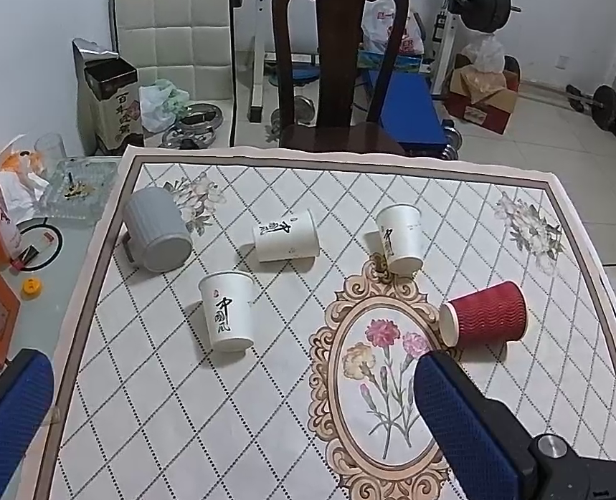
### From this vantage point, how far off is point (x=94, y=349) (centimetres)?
53.0 cm

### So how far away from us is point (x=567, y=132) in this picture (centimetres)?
240.5 cm

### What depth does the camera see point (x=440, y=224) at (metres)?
0.743 m

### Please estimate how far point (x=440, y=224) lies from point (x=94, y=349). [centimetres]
58.3 cm

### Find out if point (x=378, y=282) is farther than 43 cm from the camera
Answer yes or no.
Yes

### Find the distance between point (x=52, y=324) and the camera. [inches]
21.5 in

